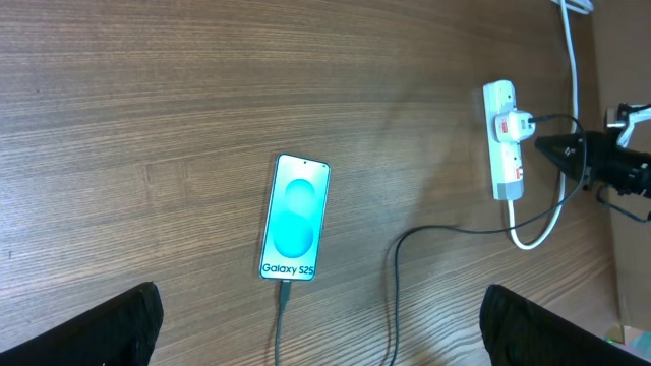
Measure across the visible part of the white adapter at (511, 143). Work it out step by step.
Physical span ≈ 20.1 cm
Opposite edges: (506, 81), (517, 198)
Span in the image = sqrt((517 - 506)^2 + (198 - 81)^2) = 118 px
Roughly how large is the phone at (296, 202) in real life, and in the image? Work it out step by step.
Physical span ≈ 14.3 cm
Opposite edges: (285, 279), (303, 158)
Span in the image = sqrt((303 - 285)^2 + (279 - 158)^2) = 122 px
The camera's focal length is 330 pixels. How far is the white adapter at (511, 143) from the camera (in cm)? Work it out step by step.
Distance from the camera = focal length * physical span / span in the image = 330 * 20.1 / 118 = 56.2 cm
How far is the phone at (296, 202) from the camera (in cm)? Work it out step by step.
Distance from the camera = focal length * physical span / span in the image = 330 * 14.3 / 122 = 38.7 cm
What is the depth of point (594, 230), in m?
0.74
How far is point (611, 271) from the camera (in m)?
0.78
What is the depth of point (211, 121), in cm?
35.5
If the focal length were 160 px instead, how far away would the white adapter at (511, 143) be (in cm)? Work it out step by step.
Distance from the camera = focal length * physical span / span in the image = 160 * 20.1 / 118 = 27.3 cm
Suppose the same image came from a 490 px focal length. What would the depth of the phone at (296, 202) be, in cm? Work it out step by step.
Distance from the camera = focal length * physical span / span in the image = 490 * 14.3 / 122 = 57.4 cm
